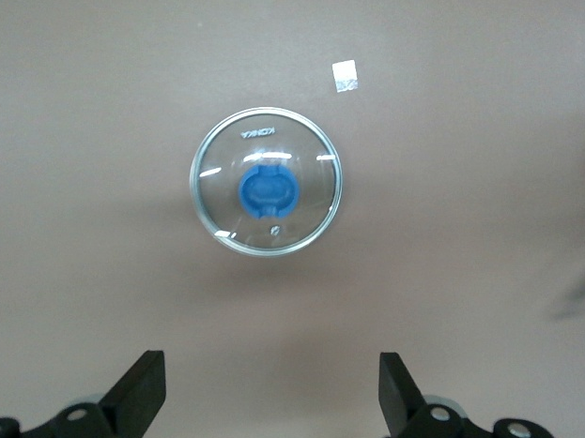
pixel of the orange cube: Not found.
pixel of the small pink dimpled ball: Small pink dimpled ball not visible.
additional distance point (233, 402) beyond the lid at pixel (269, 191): 3.9 inches.
